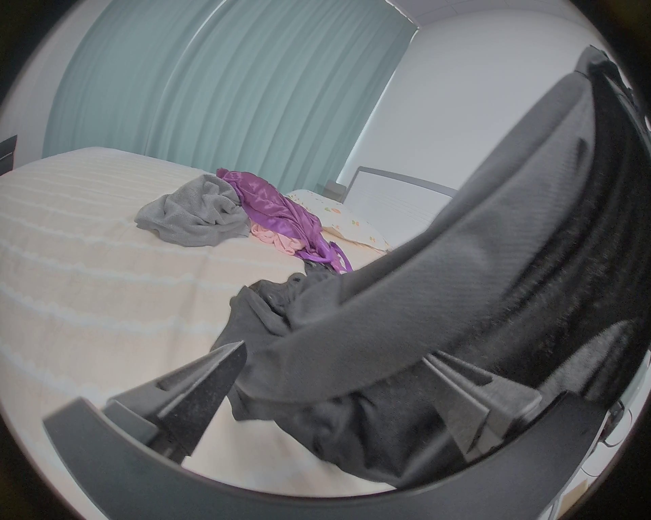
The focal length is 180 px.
Please determine whether the spot at pixel column 357, row 161 is closer to the camera than the spot at pixel column 249, row 240.
Options: Yes | No
No
Find the distance between the spot at pixel column 346, row 125 and the camera.
Options: 1.37 m | 0.66 m
1.37 m
What distance is there between the spot at pixel column 357, row 161 and the spot at pixel column 353, row 196?
Options: 0.39 m | 0.25 m
0.39 m
Where along the depth axis is the spot at pixel column 353, row 196, counting from the camera?
Options: 1.28 m | 1.93 m
1.28 m
Could you estimate how far the spot at pixel column 312, row 143 is from the camera?
Options: 1.38 m | 2.45 m
1.38 m
Determine the distance from the spot at pixel column 312, row 143 to the spot at pixel column 346, row 125.
Options: 0.76 m | 0.37 m
0.37 m
What is the depth value of the spot at pixel column 448, row 160?
Options: 1.41 m | 2.83 m | 0.70 m | 5.70 m
0.70 m
Along the viewing direction, how far away is the spot at pixel column 360, row 137?
Options: 1.44 m | 0.35 m | 0.71 m
1.44 m
